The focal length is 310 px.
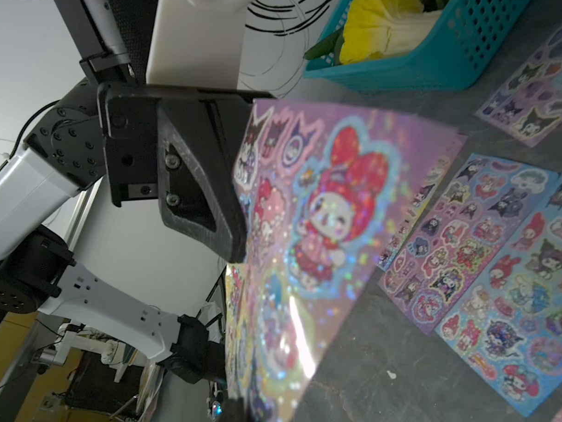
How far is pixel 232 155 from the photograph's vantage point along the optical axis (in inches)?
5.47

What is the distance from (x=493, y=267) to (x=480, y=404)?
0.107 metres

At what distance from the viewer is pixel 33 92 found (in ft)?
1.957

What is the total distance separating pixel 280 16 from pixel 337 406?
677 mm

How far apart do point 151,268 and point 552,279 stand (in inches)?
30.66

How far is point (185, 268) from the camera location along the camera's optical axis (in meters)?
0.819

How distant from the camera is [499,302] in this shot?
0.882 feet

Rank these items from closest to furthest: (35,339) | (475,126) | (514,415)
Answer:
(514,415)
(475,126)
(35,339)

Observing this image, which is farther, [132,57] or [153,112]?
[132,57]

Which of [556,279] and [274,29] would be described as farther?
[274,29]

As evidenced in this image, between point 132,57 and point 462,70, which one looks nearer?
point 132,57

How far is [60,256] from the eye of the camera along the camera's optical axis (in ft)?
1.285

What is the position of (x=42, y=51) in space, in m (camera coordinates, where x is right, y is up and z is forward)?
(-0.465, 0.287, 0.581)

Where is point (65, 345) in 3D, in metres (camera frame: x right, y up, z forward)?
(-0.643, -0.373, 0.837)

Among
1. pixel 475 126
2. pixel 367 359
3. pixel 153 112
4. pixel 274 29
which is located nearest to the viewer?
pixel 153 112

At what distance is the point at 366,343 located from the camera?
360 millimetres

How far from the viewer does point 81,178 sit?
0.261 m

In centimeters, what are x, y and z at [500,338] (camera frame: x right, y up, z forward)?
(17.2, -9.5, 25.7)

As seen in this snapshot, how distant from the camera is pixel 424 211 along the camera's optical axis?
37.8cm

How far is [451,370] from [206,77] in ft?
0.962

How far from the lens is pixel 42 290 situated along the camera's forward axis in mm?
364

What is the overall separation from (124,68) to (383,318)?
0.339 metres
